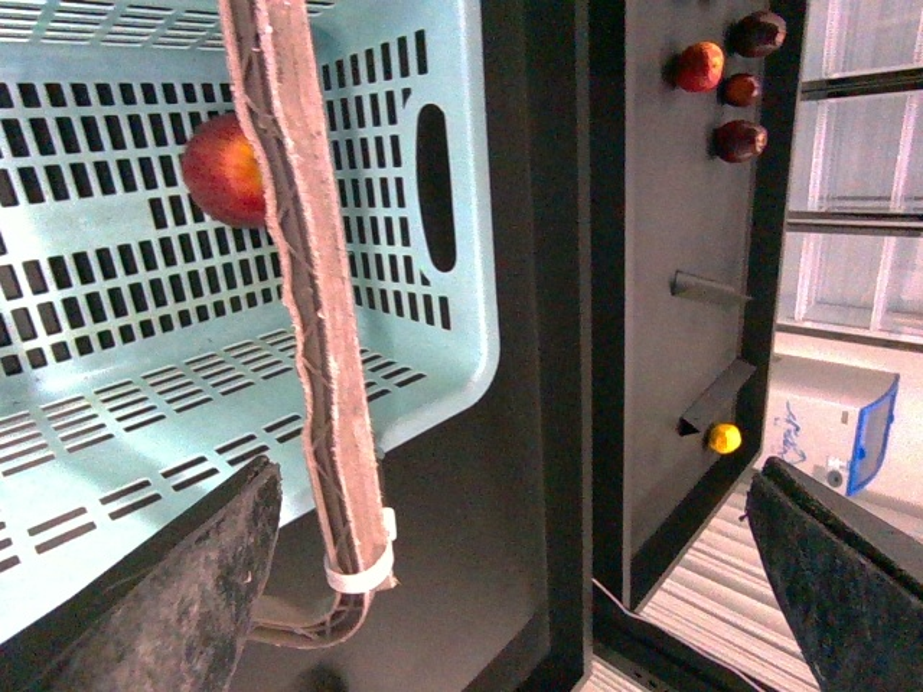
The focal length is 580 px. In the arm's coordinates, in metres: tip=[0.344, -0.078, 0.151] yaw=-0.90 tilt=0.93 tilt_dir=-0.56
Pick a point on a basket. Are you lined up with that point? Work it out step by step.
Basket: pixel (149, 381)
Spot straight below the gripper: left of the picture
Error right in the picture: about 0.088 m
Error up in the picture: about -0.075 m
Picture right, in the arm's axes = (cos(yaw), sin(yaw)) = (cos(-0.90), sin(-0.90)) = (0.622, -0.783)
Picture up, in the arm's axes = (-sin(yaw), cos(yaw)) = (0.783, 0.622)
Move = error right * picture right + error up * picture up = 0.088 * (0.622, -0.783) + (-0.075) * (0.783, 0.622) = (-0.004, -0.116) m
New position = tip + move = (0.344, -0.078) + (-0.004, -0.116) = (0.340, -0.194) m
Distance to move = sqrt((-0.004)^2 + (-0.116)^2) = 0.116 m
Lined up (within 0.02 m)? 0.116 >= 0.02, so no
